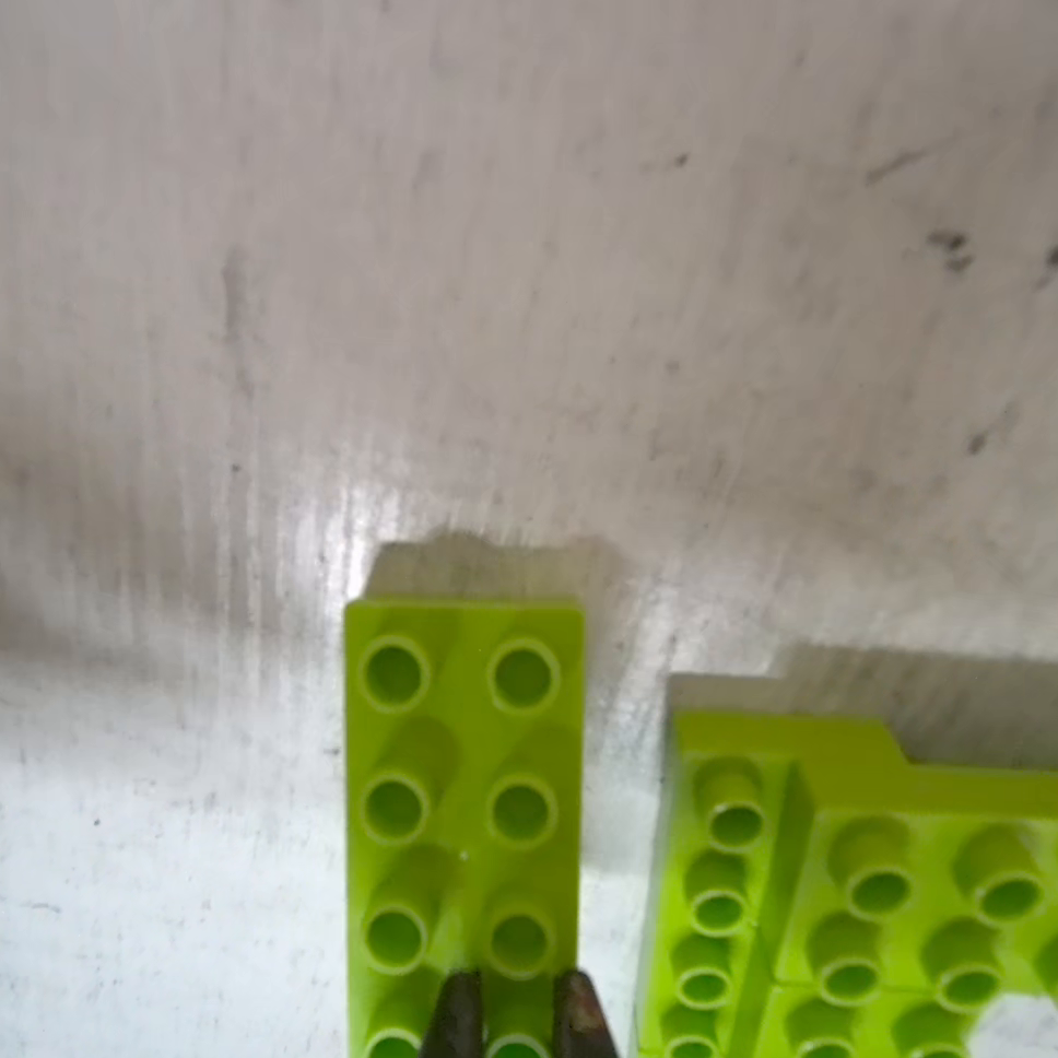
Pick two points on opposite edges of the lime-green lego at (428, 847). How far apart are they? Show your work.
Actual size ≈ 3.1 cm
Opposite edges: (347, 847), (578, 847)
Size in the image = 578 - 347 = 231 px
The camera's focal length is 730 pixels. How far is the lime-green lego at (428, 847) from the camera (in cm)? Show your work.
Distance = focal length * actual size / size in the image = 730 * 3.1 / 231 = 9.8 cm
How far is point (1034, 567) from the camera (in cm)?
10.1
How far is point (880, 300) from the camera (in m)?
0.087
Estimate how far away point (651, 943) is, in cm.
11.4
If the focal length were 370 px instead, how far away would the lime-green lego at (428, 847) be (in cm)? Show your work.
Distance = focal length * actual size / size in the image = 370 * 3.1 / 231 = 5.0 cm
